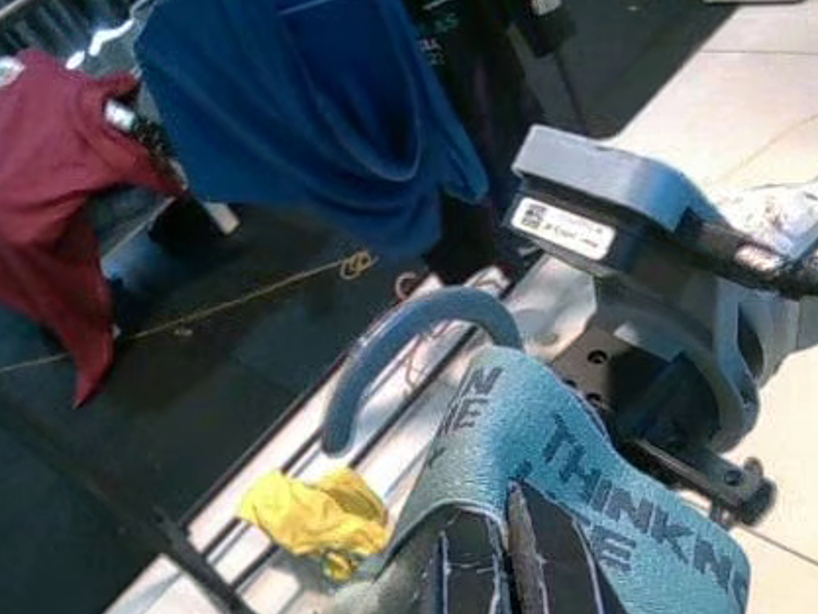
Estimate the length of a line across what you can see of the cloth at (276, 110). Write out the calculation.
Physical span ≈ 35.4 cm
Opposite edges: (182, 158), (415, 41)
Span in the image = √((415 - 182)² + (158 - 41)²) = 261 px
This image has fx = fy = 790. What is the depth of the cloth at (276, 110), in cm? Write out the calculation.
Depth = focal length · physical span / span in the image = 790 · 35.4 / 261 = 107.1 cm
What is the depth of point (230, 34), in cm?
99.6
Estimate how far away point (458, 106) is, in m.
1.085
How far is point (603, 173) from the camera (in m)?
0.210
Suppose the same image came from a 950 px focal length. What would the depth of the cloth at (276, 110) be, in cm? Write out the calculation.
Depth = focal length · physical span / span in the image = 950 · 35.4 / 261 = 128.9 cm
